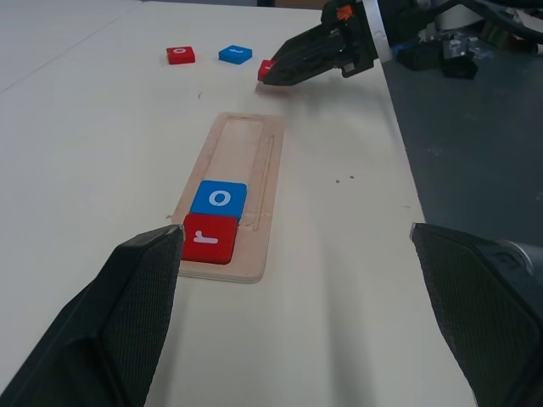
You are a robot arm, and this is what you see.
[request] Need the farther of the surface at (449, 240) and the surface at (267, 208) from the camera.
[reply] the surface at (267, 208)
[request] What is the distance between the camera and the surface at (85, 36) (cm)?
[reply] about 48.5 centimeters
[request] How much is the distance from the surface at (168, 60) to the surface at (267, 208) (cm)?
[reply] about 29.5 centimeters
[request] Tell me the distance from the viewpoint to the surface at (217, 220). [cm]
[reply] about 22.0 centimeters
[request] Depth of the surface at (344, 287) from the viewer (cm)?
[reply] about 19.9 centimeters
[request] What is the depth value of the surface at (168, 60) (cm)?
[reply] about 42.9 centimeters
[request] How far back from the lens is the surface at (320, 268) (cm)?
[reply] about 20.8 centimeters
